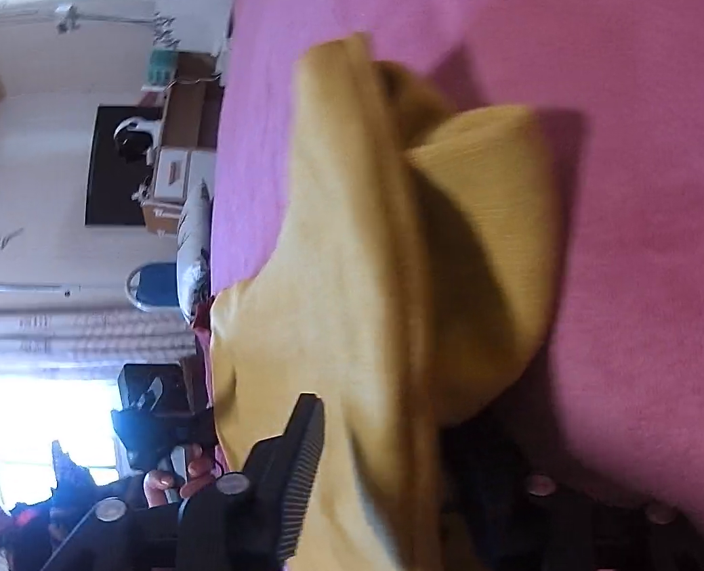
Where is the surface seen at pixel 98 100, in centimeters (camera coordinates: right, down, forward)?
(-174.8, -125.1, 224.8)

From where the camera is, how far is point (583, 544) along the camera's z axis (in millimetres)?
49

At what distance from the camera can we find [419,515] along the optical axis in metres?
0.08

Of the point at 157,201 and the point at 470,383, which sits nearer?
the point at 470,383

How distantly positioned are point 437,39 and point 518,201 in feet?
0.22

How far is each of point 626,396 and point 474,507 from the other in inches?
1.39

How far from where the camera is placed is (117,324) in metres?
1.91

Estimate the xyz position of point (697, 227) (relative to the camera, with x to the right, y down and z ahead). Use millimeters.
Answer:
(52, -9, 47)

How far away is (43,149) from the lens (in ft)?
6.80

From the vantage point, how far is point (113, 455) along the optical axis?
1992 millimetres

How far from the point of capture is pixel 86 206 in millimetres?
2106

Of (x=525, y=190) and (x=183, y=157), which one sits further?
(x=183, y=157)

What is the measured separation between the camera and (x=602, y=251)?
2.51 inches

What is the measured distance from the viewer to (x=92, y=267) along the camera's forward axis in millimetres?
2117

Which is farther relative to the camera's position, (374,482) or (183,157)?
(183,157)

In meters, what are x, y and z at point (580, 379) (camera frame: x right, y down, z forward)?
(0.042, 0.018, 0.068)

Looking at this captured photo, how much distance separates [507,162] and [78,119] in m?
3.02

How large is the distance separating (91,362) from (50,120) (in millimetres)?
1682

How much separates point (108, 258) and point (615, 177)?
2579 millimetres

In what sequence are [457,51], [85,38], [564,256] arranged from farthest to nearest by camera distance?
[85,38] → [457,51] → [564,256]

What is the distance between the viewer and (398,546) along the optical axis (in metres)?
0.08

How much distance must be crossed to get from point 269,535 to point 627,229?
0.08 m

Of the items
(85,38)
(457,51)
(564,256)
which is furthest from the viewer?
(85,38)
